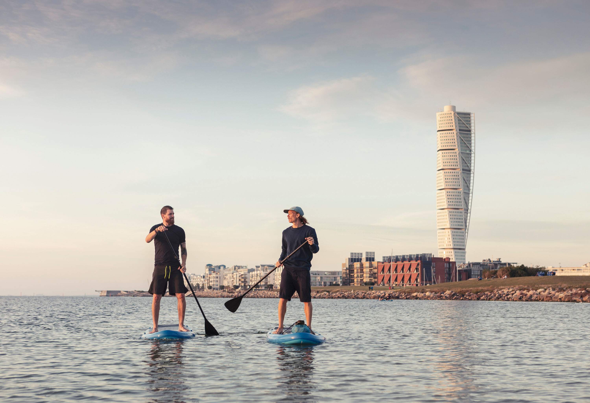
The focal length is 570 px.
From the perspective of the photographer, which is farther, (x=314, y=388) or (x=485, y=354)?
(x=485, y=354)

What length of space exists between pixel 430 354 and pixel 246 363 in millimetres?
4292

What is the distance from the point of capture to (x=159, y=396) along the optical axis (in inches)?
293

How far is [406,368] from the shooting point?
10.2m

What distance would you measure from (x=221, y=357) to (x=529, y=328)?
1507 centimetres

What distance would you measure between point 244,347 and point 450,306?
49244mm

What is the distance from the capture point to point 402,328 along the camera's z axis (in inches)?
848

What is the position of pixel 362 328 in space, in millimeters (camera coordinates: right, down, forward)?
(2596, 4871, 21719)

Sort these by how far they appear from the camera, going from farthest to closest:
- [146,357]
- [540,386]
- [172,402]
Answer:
1. [146,357]
2. [540,386]
3. [172,402]

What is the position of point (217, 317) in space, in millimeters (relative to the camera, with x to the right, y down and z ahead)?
(-4403, 6534, 31906)

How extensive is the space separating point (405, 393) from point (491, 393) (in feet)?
3.96

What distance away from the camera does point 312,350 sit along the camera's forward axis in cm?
1249

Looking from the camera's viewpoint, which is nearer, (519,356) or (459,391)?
(459,391)

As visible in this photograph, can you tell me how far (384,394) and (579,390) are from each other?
9.57 feet

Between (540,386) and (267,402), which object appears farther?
(540,386)

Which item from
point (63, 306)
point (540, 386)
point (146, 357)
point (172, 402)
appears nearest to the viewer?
point (172, 402)

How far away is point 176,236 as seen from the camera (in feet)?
44.3

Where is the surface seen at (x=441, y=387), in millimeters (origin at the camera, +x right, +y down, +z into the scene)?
(2133, 2707, 8234)

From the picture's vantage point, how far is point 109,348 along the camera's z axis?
13.6 metres

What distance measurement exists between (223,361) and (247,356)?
0.90 metres

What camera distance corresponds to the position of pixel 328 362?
10.7 metres

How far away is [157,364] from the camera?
33.8 feet

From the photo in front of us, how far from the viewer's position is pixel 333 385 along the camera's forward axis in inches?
330
